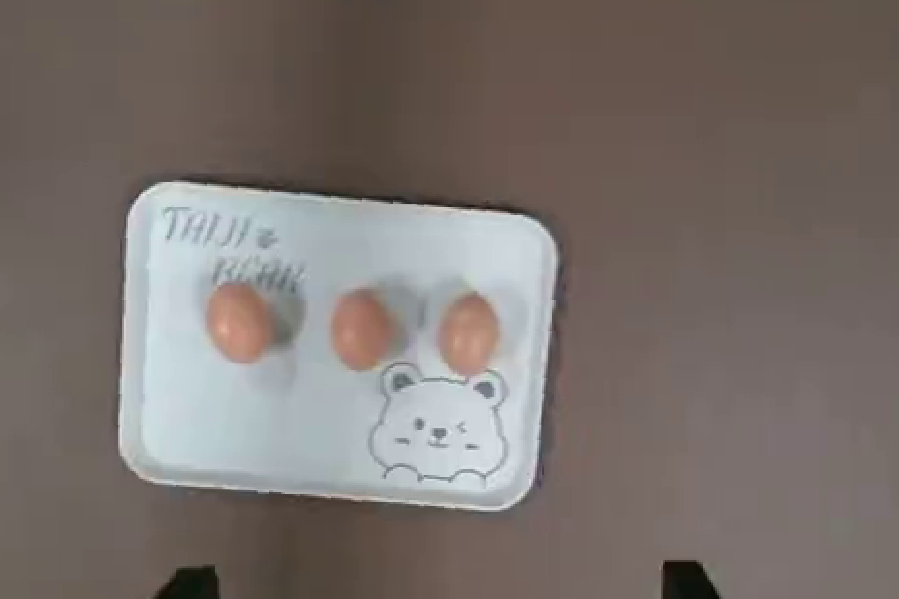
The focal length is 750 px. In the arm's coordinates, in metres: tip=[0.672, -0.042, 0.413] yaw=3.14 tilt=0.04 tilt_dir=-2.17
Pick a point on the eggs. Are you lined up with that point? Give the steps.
Eggs: pixel (363, 328)
Where the gripper would land: (466, 339)
Offset right in the image: about -0.072 m
Offset up in the image: about 0.008 m
Image right, in the arm's axes = (cos(yaw), sin(yaw)) = (cos(3.14), sin(3.14)) = (-1.000, 0.002)
Image up, in the arm's axes = (-sin(yaw), cos(yaw)) = (-0.002, -1.000)
Move = offset right * image right + offset up * image up = -0.072 * (-1.000, 0.002) + 0.008 * (-0.002, -1.000) = (0.072, -0.008) m
New position = tip + move = (0.672, -0.042) + (0.072, -0.008) = (0.744, -0.050) m
Length of the move = sqrt(0.072^2 + (-0.008)^2) = 0.072 m
Lined up (within 0.02 m)? 0.072 >= 0.02, so no
